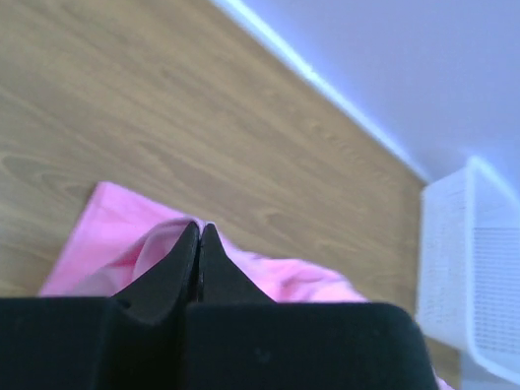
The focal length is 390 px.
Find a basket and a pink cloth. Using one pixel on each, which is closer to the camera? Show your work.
Basket: at (469, 278), depth ≈ 58.5 cm
Pink cloth: at (126, 231), depth ≈ 37.4 cm
Depths: 37.4 < 58.5
Closer: pink cloth
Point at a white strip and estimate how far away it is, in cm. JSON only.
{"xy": [257, 28], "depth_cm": 54.8}
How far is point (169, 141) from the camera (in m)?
0.425
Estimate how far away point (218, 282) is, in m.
0.089
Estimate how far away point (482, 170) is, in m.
0.695
